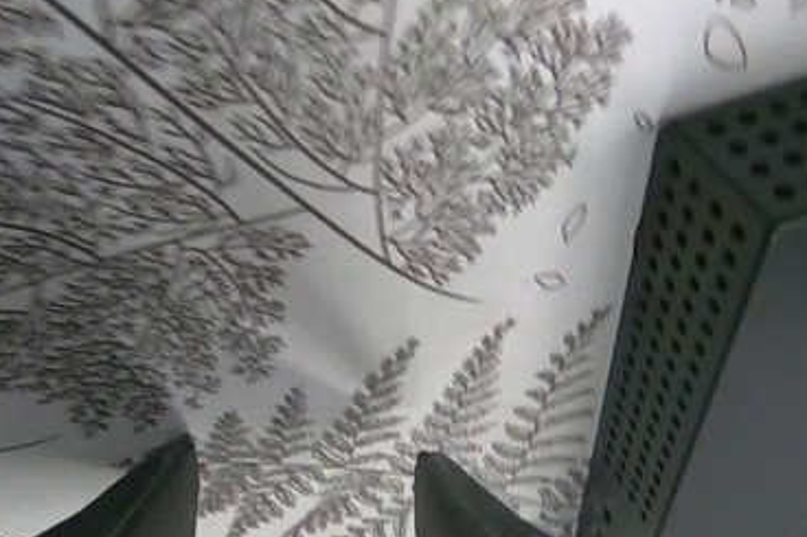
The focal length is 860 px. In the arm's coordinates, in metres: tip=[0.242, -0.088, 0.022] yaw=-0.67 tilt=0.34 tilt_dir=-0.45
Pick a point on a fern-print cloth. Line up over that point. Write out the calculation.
Fern-print cloth: pixel (55, 150)
Where the gripper would land: (289, 435)
Error right in the image: about -0.027 m
Error up in the image: about 0.065 m
Image right, in the arm's axes = (cos(yaw), sin(yaw)) = (cos(-0.67), sin(-0.67)) = (0.784, -0.621)
Image up, in the arm's axes = (-sin(yaw), cos(yaw)) = (0.621, 0.784)
Move = error right * image right + error up * image up = -0.027 * (0.784, -0.621) + 0.065 * (0.621, 0.784) = (0.019, 0.068) m
New position = tip + move = (0.242, -0.088) + (0.019, 0.068) = (0.261, -0.020) m
Distance to move = sqrt(0.019^2 + 0.068^2) = 0.071 m
Lined up before moving (within 0.02 m)? 0.071 >= 0.02, so no
